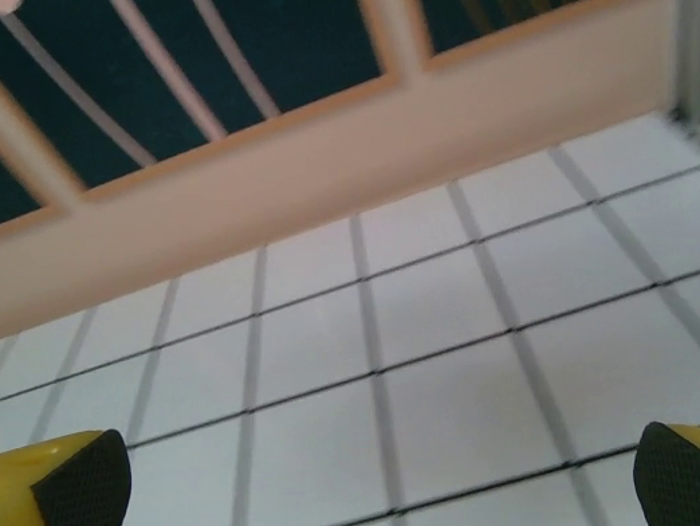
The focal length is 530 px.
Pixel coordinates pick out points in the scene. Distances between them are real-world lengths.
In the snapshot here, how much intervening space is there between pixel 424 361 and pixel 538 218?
16.1 cm

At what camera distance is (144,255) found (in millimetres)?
565

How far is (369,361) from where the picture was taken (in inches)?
15.07

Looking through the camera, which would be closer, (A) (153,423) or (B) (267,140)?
(A) (153,423)

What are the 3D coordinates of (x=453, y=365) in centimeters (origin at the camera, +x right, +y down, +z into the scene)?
(7.0, 6.9, 35.5)

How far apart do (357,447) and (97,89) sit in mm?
366

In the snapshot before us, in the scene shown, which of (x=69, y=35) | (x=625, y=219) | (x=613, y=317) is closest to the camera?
(x=613, y=317)

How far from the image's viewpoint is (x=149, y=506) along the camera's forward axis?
35.9 cm

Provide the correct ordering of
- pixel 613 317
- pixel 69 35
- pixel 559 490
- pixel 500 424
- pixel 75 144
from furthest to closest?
pixel 75 144 → pixel 69 35 → pixel 613 317 → pixel 500 424 → pixel 559 490

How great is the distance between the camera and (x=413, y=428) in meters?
0.331

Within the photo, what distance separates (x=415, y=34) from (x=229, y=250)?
27.8 cm

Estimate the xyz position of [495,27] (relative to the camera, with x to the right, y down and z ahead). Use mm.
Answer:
(126, -203, 449)

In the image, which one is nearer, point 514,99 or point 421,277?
point 421,277

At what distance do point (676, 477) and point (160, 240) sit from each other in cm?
54.0

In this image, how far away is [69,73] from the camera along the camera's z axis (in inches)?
17.62

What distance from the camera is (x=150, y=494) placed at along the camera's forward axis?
1.201 ft

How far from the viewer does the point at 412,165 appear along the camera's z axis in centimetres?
52.1

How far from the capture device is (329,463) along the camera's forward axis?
334 mm

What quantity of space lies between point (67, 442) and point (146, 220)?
1.598 feet

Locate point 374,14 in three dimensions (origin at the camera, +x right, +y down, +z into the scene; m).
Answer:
(0.021, -0.206, 0.436)

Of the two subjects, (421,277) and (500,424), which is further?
(421,277)

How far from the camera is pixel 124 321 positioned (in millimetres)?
532

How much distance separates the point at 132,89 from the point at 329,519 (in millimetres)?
378
